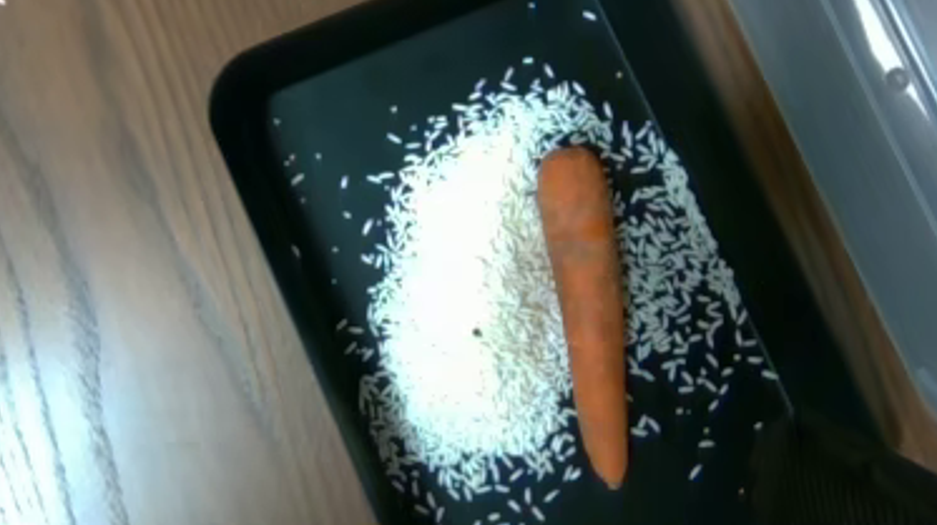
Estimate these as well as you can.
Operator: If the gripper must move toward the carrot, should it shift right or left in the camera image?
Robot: right
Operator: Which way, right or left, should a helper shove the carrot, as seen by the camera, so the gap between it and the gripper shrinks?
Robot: left
